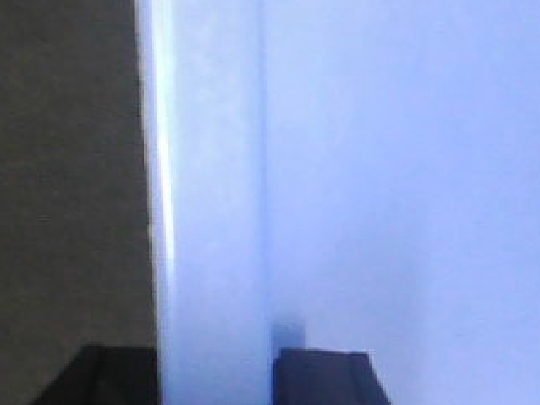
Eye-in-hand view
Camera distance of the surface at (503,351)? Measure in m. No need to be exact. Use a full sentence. In this image, the depth of the surface at (503,351) is roughly 0.17 m.
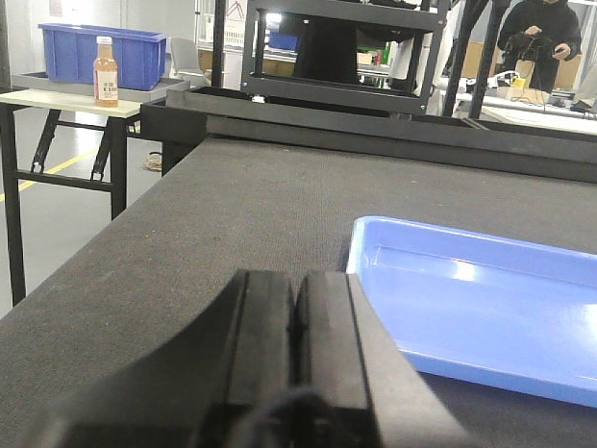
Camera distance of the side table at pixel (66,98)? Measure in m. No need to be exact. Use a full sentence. In this image, the depth of the side table at pixel (66,98) is roughly 1.36 m.
